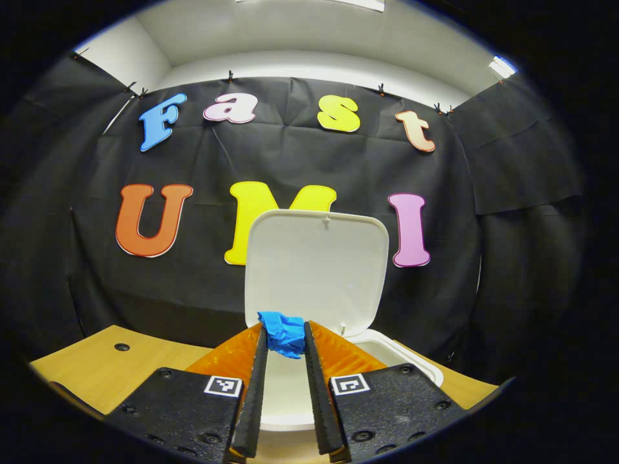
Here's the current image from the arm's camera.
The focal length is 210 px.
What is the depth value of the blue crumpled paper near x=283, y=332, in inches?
5.0 in

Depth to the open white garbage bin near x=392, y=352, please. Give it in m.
0.188 m

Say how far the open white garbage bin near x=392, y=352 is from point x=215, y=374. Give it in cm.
20.3 cm

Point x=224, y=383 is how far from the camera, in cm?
5.7 cm

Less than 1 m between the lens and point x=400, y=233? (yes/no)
yes

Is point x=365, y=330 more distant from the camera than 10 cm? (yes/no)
yes

